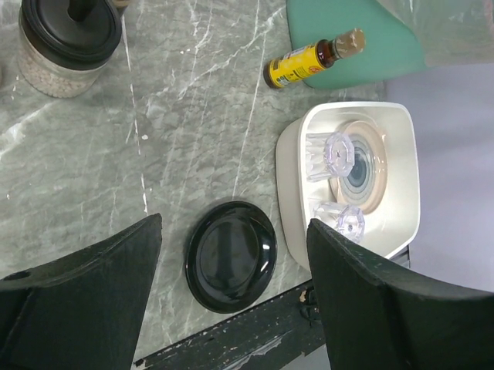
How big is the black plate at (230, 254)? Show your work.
Actual size: about 14.7 cm
Edges: (221, 312), (240, 201)
Apparent size = sqrt((240 - 221)^2 + (312 - 201)^2) = 113 px
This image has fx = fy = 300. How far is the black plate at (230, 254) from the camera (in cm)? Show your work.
Distance = focal length * actual size / apparent size = 300 * 14.7 / 113 = 39.0 cm
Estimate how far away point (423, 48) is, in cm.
36.3
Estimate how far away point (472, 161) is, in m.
0.627
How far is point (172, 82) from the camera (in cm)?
37.1
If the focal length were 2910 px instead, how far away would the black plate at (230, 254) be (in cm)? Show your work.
Distance = focal length * actual size / apparent size = 2910 * 14.7 / 113 = 378.6 cm
